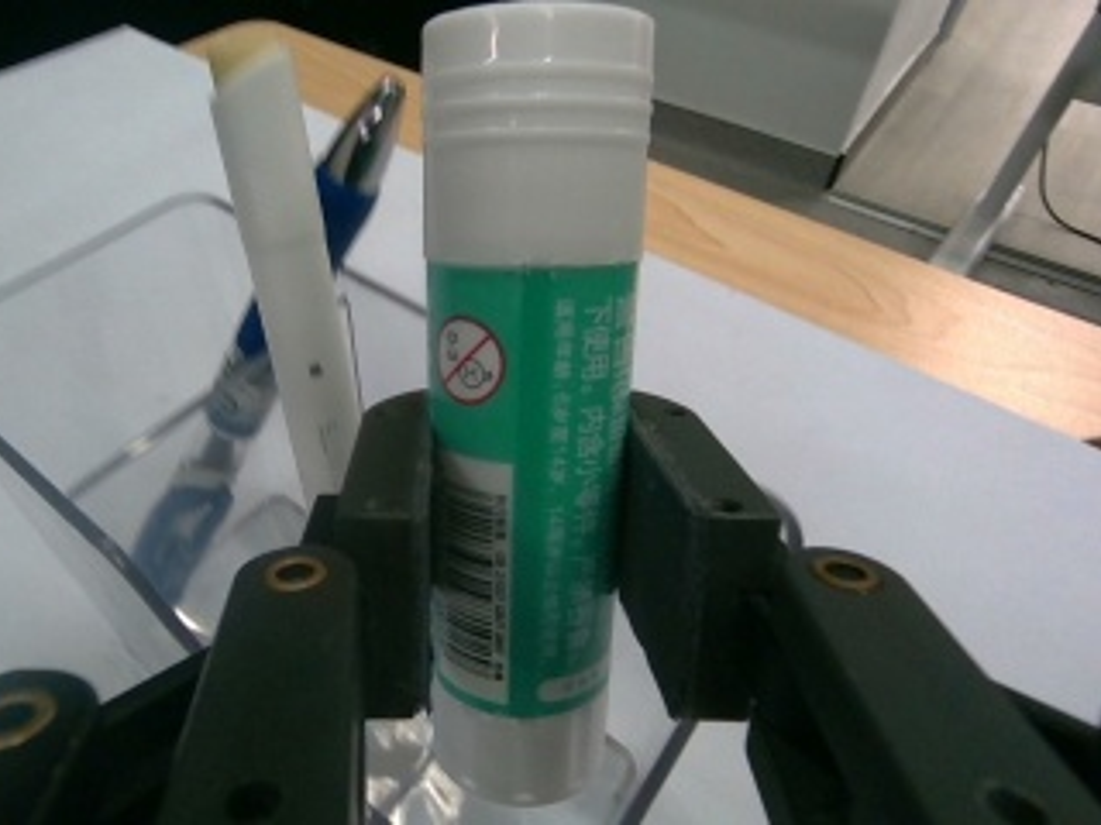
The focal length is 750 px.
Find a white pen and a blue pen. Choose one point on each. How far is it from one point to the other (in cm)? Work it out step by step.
White pen: at (256, 97), depth ≈ 10.3 cm
Blue pen: at (359, 170), depth ≈ 11.5 cm
Difference in the image plane ≈ 1.4 cm
Depth difference = 11.5 - 10.3 = 1.2 cm
Straight-line distance = sqrt(difference in the image plane^2 + depth difference^2) = sqrt(1.4^2 + 1.2^2) = 1.8 cm
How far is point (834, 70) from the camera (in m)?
1.46
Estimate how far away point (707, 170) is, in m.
1.57
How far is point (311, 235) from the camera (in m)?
0.11
